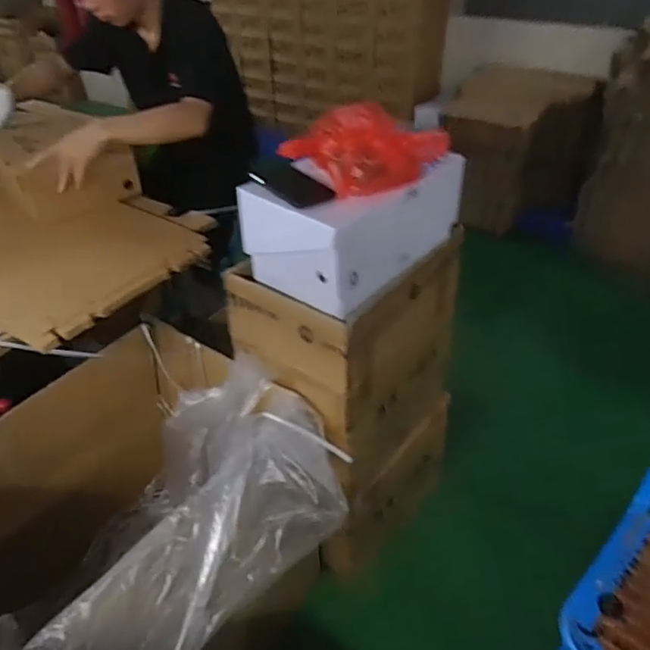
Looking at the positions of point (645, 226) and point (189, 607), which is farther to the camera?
point (645, 226)

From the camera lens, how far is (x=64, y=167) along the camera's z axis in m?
1.177

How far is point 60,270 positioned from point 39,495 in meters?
0.492

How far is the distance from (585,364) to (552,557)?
0.719 m

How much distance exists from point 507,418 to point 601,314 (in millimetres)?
553

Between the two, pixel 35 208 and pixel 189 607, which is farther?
pixel 35 208

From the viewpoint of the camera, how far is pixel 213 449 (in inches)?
42.78

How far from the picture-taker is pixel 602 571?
2.538ft

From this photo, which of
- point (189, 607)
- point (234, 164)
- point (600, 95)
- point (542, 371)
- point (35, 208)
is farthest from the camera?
point (600, 95)

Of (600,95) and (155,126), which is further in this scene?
(600,95)

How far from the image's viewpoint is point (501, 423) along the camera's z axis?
7.013ft

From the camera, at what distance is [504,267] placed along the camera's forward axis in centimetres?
278.5

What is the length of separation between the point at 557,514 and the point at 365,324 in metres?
1.490

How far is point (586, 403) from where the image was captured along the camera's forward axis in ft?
6.060

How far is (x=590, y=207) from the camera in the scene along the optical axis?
7.285 feet

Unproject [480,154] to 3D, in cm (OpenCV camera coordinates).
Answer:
(62.9, -68.7, 224.2)

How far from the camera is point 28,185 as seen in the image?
3.858ft

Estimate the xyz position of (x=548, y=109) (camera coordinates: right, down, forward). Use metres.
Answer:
(0.997, -0.960, 2.471)

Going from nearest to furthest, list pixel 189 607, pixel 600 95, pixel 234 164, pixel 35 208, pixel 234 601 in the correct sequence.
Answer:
pixel 189 607, pixel 234 601, pixel 35 208, pixel 234 164, pixel 600 95

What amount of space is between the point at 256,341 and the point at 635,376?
4.062ft

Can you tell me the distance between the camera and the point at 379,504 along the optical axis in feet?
4.123

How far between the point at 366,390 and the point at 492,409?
4.271 ft

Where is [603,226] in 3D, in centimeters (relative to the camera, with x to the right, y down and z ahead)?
(109.0, -38.4, 217.2)
